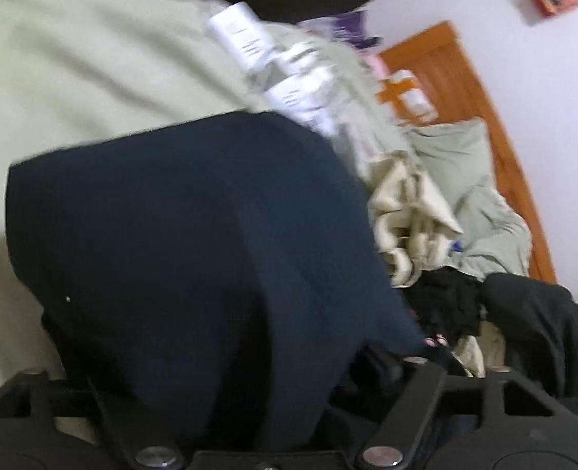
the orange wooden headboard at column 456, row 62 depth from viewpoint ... 55.0 in
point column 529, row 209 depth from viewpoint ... 58.4 in
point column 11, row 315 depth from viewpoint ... 5.2 in
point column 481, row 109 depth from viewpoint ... 56.2 in
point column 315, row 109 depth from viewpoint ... 19.3 in
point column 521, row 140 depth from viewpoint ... 56.3 in
